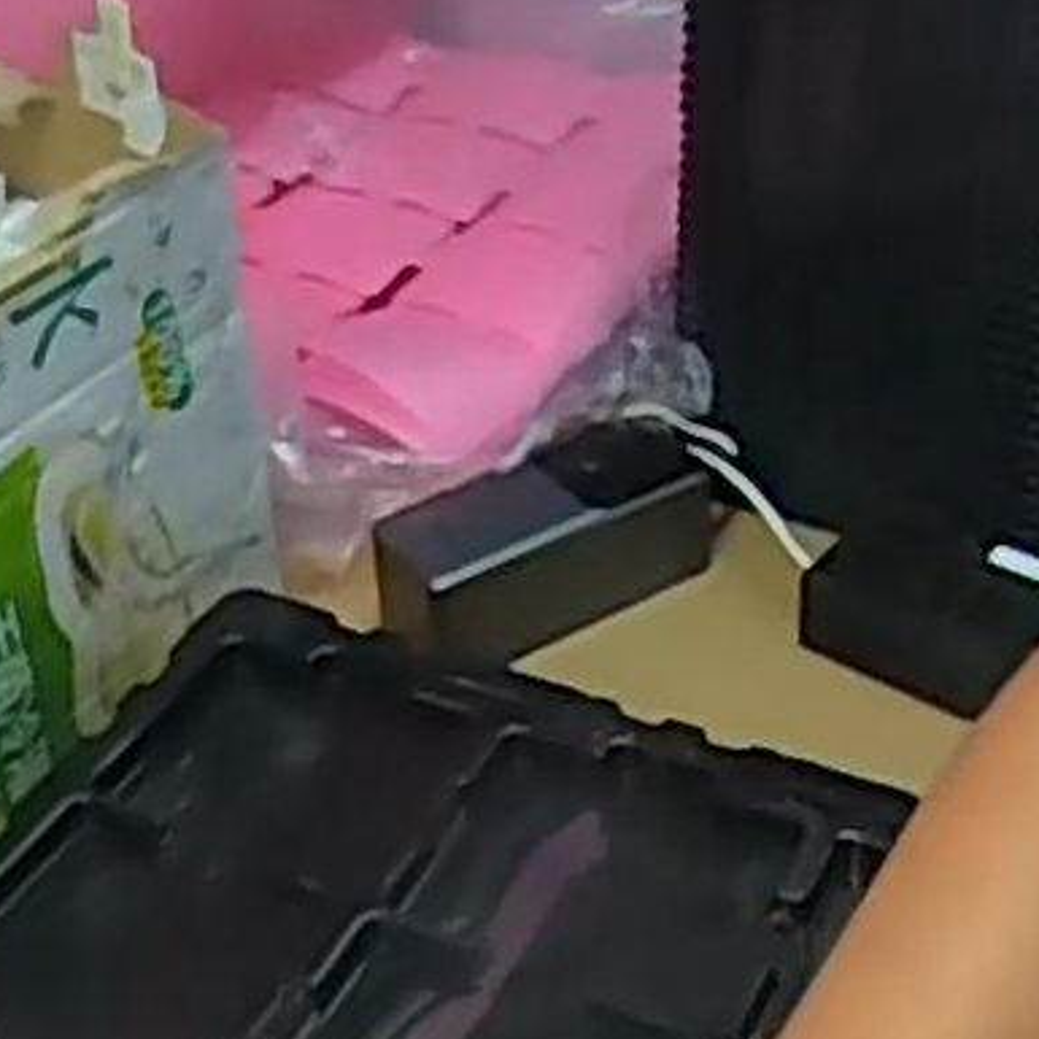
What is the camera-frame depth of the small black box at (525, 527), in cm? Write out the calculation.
Edges: (380, 620), (705, 469)
Actual size across the line of sight ≈ 14.2 cm
Size in the image = sqrt((705 - 380)^2 + (620 - 469)^2) = 358 px
Focal length ≈ 1910 px
Depth = focal length * actual size / size in the image = 1910 * 14.2 / 358 = 75.8 cm
